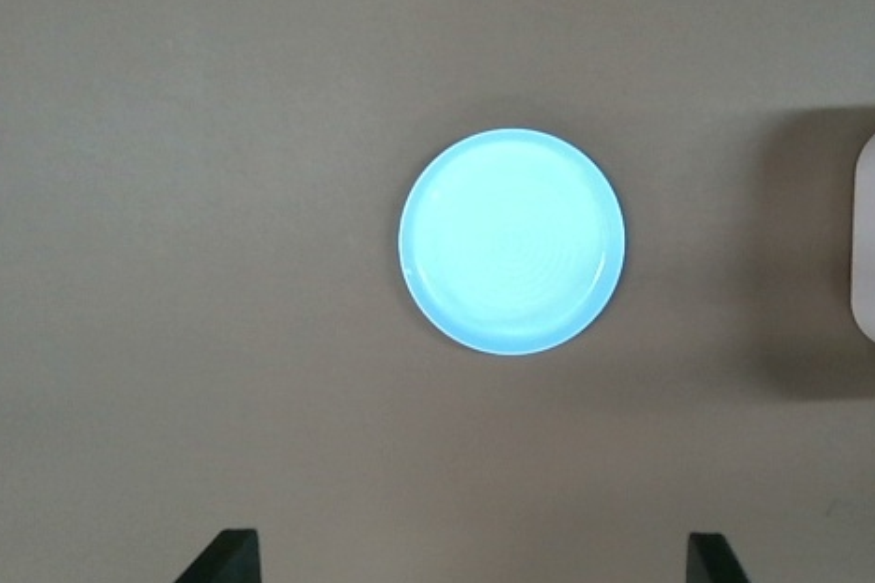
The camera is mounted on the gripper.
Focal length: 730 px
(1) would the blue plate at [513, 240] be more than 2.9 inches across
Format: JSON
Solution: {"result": true}
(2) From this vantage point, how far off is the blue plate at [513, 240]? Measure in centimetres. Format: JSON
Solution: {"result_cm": 60.9}
